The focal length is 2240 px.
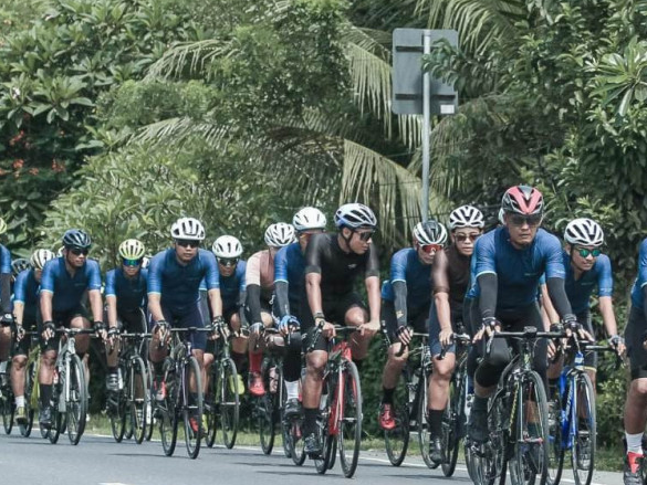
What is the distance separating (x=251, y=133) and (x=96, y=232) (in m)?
2.97

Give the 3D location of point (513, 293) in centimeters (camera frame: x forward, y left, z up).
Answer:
(1423, -121, -32)

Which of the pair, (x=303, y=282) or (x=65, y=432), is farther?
(x=65, y=432)

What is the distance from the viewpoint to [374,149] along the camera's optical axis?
26101 mm

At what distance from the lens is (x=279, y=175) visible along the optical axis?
26070mm

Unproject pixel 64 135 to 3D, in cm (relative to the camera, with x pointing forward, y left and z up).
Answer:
(3337, 383, 159)

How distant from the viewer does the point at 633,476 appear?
13258 millimetres

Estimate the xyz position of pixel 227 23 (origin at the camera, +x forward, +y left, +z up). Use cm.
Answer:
(2810, 120, 274)

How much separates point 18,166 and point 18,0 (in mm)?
8041

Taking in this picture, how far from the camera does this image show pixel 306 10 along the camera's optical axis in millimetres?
25301

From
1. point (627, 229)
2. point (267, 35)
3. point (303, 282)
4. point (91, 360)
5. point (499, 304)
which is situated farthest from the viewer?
point (91, 360)

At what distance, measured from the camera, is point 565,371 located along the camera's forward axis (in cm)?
1505

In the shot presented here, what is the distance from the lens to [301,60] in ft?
83.7

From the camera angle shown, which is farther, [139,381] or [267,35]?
[267,35]

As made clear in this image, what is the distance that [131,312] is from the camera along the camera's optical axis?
21.7 metres

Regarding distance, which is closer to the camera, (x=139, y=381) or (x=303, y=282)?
(x=303, y=282)

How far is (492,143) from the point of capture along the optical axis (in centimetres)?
2364

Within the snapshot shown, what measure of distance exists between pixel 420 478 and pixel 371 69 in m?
10.1

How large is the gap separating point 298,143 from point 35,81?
26.5 ft

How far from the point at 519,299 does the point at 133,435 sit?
26.0 ft

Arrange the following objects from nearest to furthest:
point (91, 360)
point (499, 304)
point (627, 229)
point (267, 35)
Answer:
1. point (499, 304)
2. point (627, 229)
3. point (267, 35)
4. point (91, 360)

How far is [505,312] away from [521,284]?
271mm

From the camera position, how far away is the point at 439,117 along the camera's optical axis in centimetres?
2487
